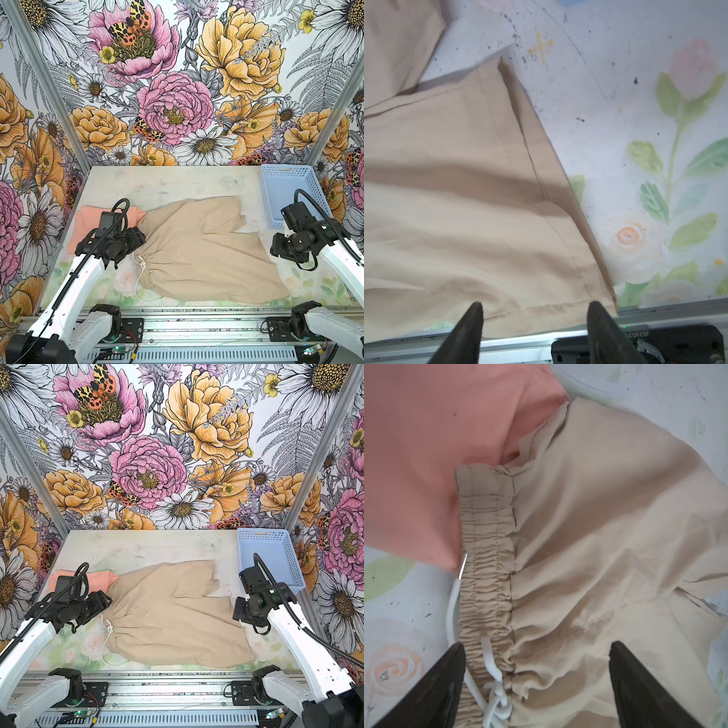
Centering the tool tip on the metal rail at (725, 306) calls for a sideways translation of 0.221 m right.
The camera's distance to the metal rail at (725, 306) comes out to 0.237 m.
